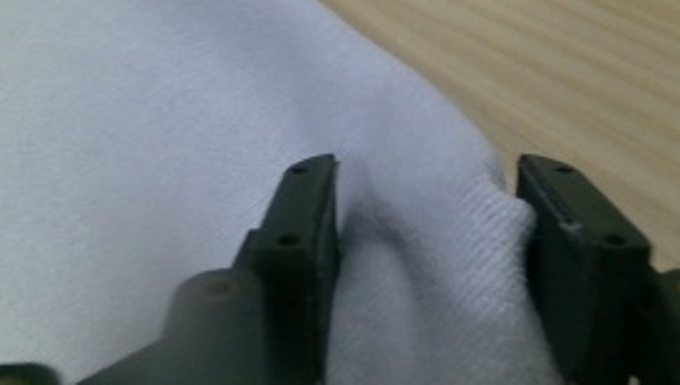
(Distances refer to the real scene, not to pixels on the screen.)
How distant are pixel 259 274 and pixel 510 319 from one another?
0.04m

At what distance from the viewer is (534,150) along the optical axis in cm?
11.8

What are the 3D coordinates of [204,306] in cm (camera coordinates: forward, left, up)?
(6.7, 1.6, -1.4)

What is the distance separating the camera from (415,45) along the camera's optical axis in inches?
5.38

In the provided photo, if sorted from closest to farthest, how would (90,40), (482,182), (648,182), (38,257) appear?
(482,182)
(648,182)
(38,257)
(90,40)

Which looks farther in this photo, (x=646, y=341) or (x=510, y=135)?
(x=510, y=135)

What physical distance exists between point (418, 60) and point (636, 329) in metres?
0.09

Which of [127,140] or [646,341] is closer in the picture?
[646,341]

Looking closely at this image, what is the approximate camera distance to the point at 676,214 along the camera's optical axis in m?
0.10

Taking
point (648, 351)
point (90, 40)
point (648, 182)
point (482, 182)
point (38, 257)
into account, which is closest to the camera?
point (648, 351)

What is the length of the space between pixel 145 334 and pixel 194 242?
21mm

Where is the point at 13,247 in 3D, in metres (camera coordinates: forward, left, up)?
(0.138, 0.079, -0.013)

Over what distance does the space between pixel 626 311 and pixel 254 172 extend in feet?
0.27

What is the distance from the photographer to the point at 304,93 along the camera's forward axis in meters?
0.13

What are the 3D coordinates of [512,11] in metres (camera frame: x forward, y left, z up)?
(0.135, -0.045, 0.047)

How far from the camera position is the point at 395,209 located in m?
0.10

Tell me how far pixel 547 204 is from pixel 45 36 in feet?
0.55

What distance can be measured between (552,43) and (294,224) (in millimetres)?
88

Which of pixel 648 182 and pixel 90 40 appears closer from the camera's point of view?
pixel 648 182

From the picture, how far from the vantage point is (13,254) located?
0.448 ft

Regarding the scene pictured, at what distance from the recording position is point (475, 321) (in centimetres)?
8.1

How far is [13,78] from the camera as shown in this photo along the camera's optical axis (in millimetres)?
172

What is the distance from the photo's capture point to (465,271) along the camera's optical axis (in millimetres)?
84
